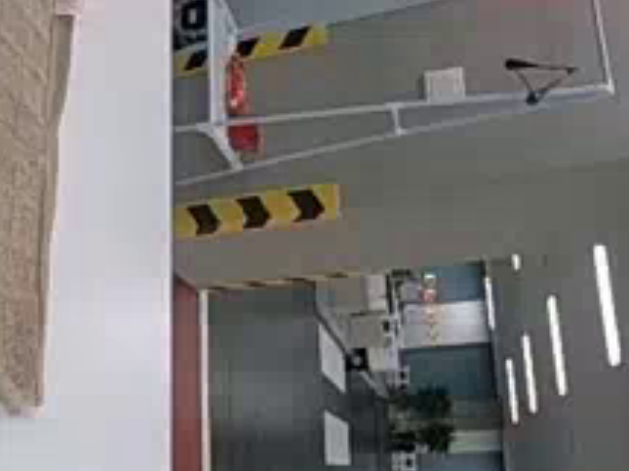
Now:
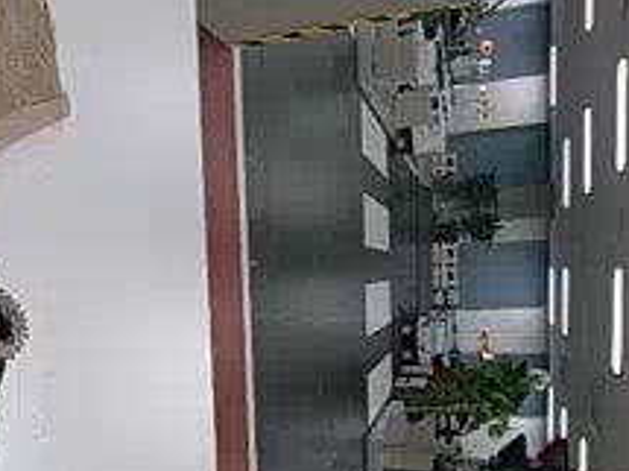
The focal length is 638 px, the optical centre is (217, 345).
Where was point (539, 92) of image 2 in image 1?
[479, 315]
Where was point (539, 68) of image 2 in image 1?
[477, 294]
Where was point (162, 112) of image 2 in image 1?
out of view
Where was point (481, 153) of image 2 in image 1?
[431, 367]
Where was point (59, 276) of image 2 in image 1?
out of view
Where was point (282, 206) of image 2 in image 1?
[245, 432]
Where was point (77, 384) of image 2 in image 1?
out of view
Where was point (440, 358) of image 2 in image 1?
out of view
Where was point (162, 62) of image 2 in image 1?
out of view
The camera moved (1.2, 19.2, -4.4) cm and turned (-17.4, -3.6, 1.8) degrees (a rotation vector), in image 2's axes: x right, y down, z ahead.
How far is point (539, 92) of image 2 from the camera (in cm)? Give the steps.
Same point in image 1: (479, 315)
Lens distortion: small
With the camera's turn undone = (479, 315) rotated by (17.4, 3.6, -1.8) degrees = (543, 97)
Disparity in y = 97 - 92 = 5 px, too small to triangulate
Depth by eye: about 1204.9 cm
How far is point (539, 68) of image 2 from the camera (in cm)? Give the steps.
Same point in image 1: (477, 294)
Lens distortion: small
With the camera's turn undone = (477, 294) rotated by (17.4, 3.6, -1.8) degrees = (543, 73)
Disparity in y = 73 - 68 = 5 px, too small to triangulate
Depth by eye: about 1193.6 cm
